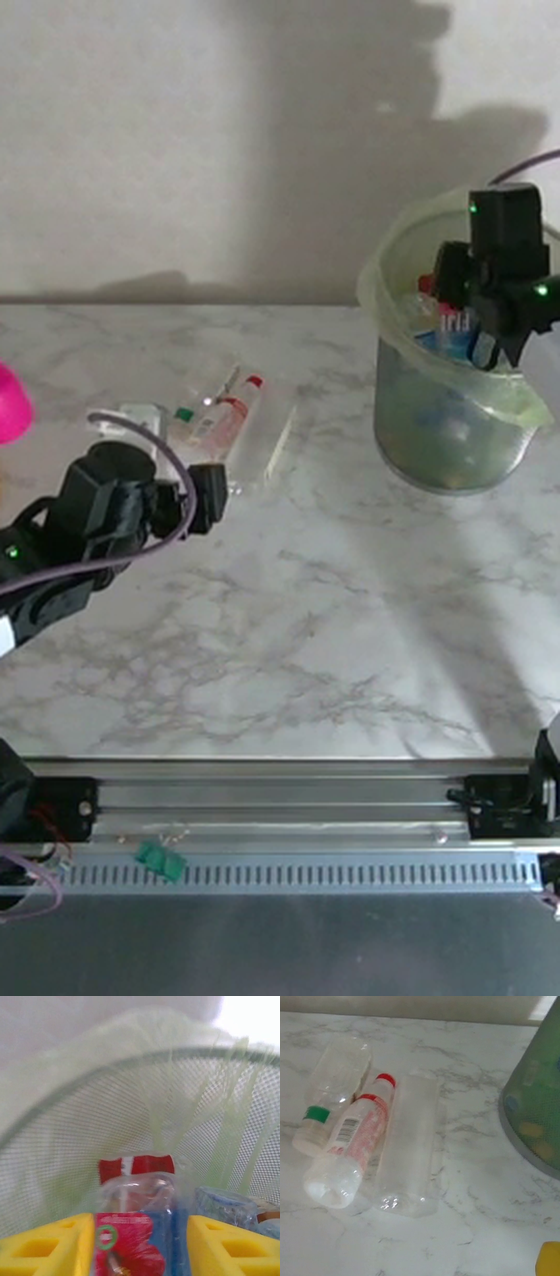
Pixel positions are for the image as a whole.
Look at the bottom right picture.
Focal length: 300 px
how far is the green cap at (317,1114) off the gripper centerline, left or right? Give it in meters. 0.094 to the left
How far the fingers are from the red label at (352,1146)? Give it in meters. 0.226
